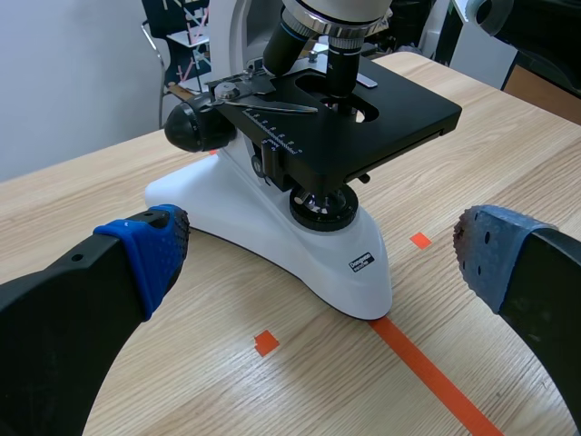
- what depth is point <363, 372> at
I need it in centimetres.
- Roughly 30.8cm.
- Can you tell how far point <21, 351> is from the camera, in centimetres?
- Roughly 6.1cm.
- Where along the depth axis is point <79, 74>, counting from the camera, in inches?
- Roughly 45.8in.
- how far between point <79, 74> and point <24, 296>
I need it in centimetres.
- Roughly 137.9cm.
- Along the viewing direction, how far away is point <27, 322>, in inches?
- Roughly 2.4in.
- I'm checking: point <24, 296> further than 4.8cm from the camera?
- Yes.
